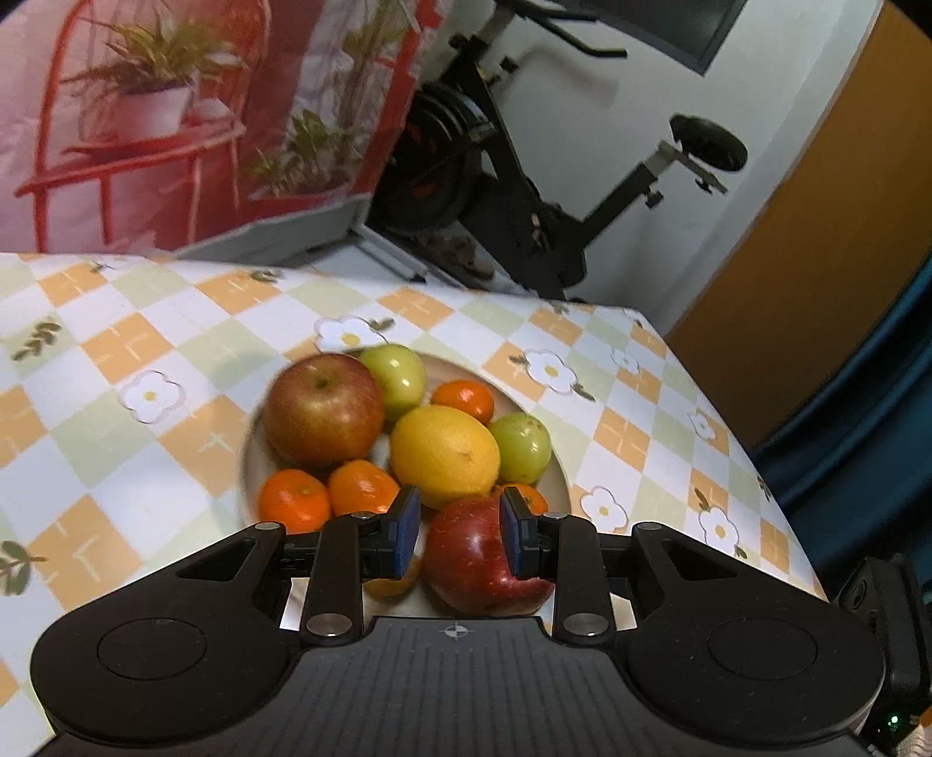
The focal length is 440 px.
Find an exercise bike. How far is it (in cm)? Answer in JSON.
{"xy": [435, 182], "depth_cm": 116.5}
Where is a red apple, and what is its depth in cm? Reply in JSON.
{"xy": [321, 413], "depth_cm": 20.3}
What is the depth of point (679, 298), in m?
1.226
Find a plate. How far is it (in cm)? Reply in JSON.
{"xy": [260, 461], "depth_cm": 21.5}
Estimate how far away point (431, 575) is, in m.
0.191
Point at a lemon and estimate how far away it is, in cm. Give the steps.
Pixel: (444, 453)
Opposite edges: (392, 469), (493, 437)
Apparent span = sqrt((493 - 392)^2 + (469 - 437)^2) = 106 px
True span: about 5.6 cm
Depth = focal length * true span / apparent span = 440 * 5.6 / 106 = 23.2 cm
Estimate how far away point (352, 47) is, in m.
0.699
